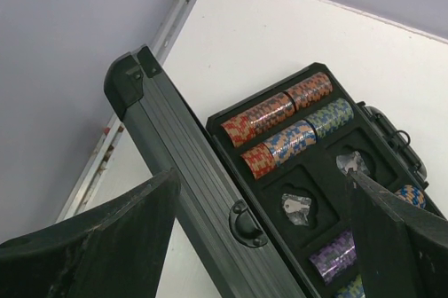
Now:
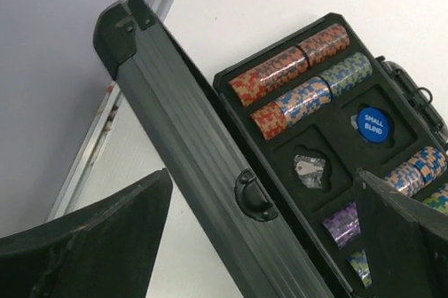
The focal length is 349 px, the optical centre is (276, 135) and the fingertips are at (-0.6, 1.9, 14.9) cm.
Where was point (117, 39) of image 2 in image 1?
[126, 85]
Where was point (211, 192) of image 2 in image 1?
[207, 221]
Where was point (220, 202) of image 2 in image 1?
[215, 230]
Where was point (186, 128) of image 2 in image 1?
[186, 163]
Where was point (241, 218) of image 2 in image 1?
[234, 245]
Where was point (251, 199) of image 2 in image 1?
[244, 226]
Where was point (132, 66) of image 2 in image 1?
[139, 109]
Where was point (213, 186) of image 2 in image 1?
[209, 216]
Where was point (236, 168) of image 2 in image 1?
[230, 199]
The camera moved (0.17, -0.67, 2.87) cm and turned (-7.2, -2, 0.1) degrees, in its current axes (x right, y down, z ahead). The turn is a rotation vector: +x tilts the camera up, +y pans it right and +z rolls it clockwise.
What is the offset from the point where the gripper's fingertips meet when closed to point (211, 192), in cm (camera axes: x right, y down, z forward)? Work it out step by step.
Match in image 1: (207, 221)
Lens distortion: small
With the camera's turn undone = (207, 221) rotated by (7.2, 2, -0.1) degrees = (221, 175)
Parallax in y = 175 − 192 = -17 px
Pixels from centre = 175 − 135 = 40 px
Depth = (focal length × move down − pixels from centre × move ahead) ÷ parallax = (349 × (-0.67) − 40 × 2.87) ÷ (-17) = (-233.83 − 114.8) ÷ (-17) = -348.63 ÷ (-17) = 20.5 cm
Right of the camera = (x − centre x) × depth ÷ focal length = (211 − 276) × 20.5 ÷ 349 = -3.8 cm
Down from the camera = (y − centre y) × depth ÷ focal length = (192 − 135) × 20.5 ÷ 349 = 3.3 cm
From the fingertips = (right, down, depth) − fingertips = (-3.8, 3.3, 20.5) − (-0.6, 1.9, 14.9) = (-3.2, 1.4, 5.6) cm
If I closed now, would that point be between the fingertips? no
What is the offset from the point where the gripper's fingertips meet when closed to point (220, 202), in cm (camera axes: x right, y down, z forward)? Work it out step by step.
Match in image 1: (215, 230)
Lens distortion: small
With the camera's turn undone = (215, 230) rotated by (7.2, 2, -0.1) degrees = (229, 184)
Parallax in y = 184 − 202 = -18 px
Pixels from centre = 184 − 135 = 49 px
Depth = (focal length × move down − pixels from centre × move ahead) ÷ parallax = (349 × (-0.67) − 49 × 2.87) ÷ (-18) = (-233.83 − 140.63) ÷ (-18) = -374.46 ÷ (-18) = 20.8 cm
Right of the camera = (x − centre x) × depth ÷ focal length = (220 − 276) × 20.8 ÷ 349 = -3.3 cm
Down from the camera = (y − centre y) × depth ÷ focal length = (202 − 135) × 20.8 ÷ 349 = 4.0 cm
From the fingertips = (right, down, depth) − fingertips = (-3.3, 4.0, 20.8) − (-0.6, 1.9, 14.9) = (-2.7, 2.1, 5.9) cm
If I closed now, would that point be between the fingertips? no
